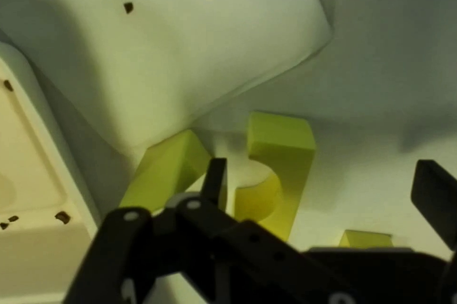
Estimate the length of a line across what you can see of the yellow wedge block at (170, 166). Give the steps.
True span ~ 5.1 cm
Edge pixels: (119, 205), (201, 143)
Apparent span = sqrt((201 - 119)**2 + (205 - 143)**2) = 103 px
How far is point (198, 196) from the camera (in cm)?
11.9
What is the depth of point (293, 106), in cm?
17.6
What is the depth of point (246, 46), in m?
0.158
